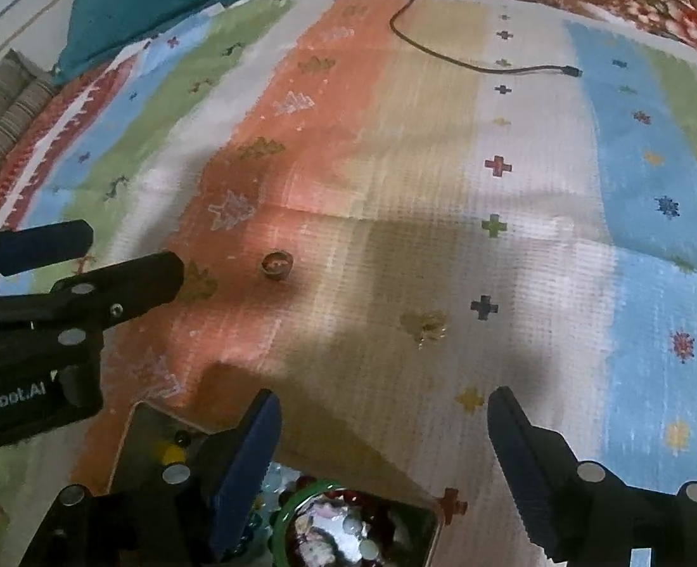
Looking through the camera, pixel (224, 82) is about 38.2 cm away.
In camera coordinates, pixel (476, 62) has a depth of 33.5 cm.
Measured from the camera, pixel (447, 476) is 17.9 cm away.
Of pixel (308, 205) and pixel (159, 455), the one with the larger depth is pixel (308, 205).
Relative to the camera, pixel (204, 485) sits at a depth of 7.3 cm.
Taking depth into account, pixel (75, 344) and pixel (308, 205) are 22.0 cm apart.
